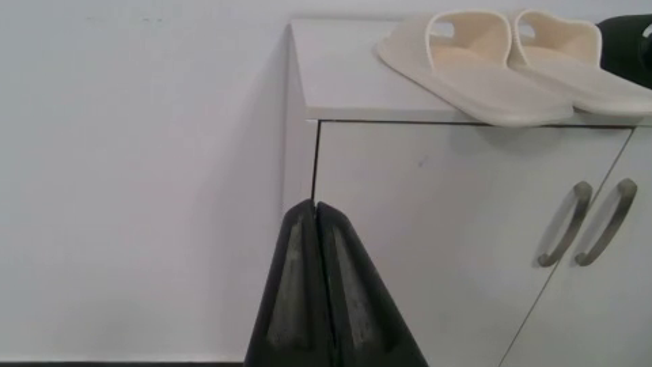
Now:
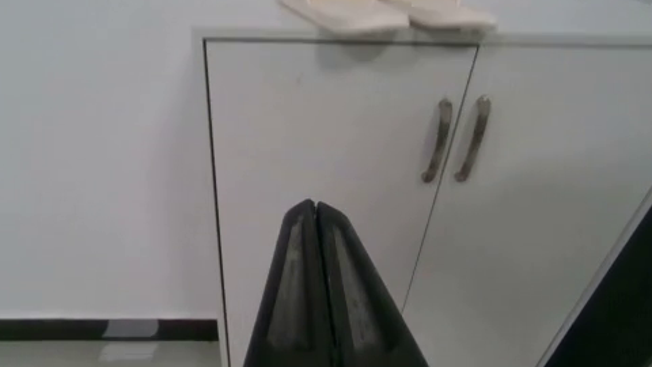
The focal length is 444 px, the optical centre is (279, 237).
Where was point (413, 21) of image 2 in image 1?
[576, 107]
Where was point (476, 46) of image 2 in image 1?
[631, 128]
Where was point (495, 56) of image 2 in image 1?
[651, 138]
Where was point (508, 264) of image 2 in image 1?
[613, 343]
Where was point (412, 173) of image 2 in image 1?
[528, 255]
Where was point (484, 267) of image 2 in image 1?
[585, 346]
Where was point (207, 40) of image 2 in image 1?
[323, 120]
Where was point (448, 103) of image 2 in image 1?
[588, 186]
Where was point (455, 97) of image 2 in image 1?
[596, 180]
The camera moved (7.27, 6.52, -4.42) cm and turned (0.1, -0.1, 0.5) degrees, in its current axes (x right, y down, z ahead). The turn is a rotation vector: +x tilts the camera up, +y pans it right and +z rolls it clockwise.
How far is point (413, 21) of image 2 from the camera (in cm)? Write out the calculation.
In image 1: (576, 107)
Lens distortion: small
Without the rotation = (576, 107) rotated by (-0.1, 0.1, -0.5) degrees = (576, 105)
Disparity in x = 576 - 413 = 163 px
Pixels from centre = 576 - 279 = 297 px
Depth = (focal length · move right - pixels from centre · move ahead) / disparity = (444 · 7.27 - 297 · (-4.42)) / 163 = (3227.88 - (-1312.74)) / 163 = 4540.62 / 163 = 27.9 cm
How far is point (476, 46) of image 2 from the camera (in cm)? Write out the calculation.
In image 1: (631, 128)
Lens distortion: too large to triangulate
Depth ≈ 30.2 cm
